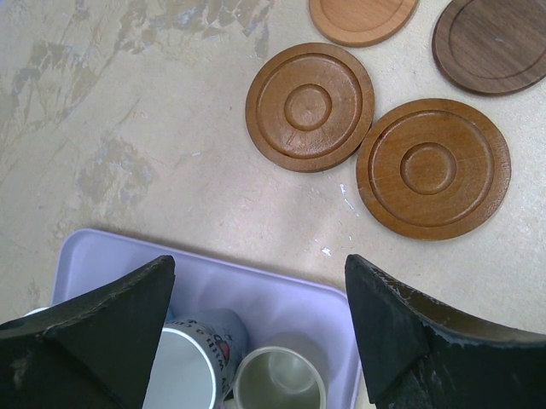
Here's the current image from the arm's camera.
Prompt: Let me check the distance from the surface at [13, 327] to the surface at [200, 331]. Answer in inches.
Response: 6.4

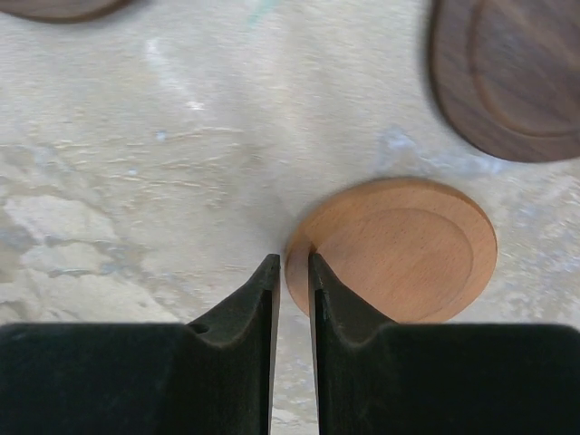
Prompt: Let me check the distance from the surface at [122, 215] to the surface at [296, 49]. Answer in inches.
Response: 3.8

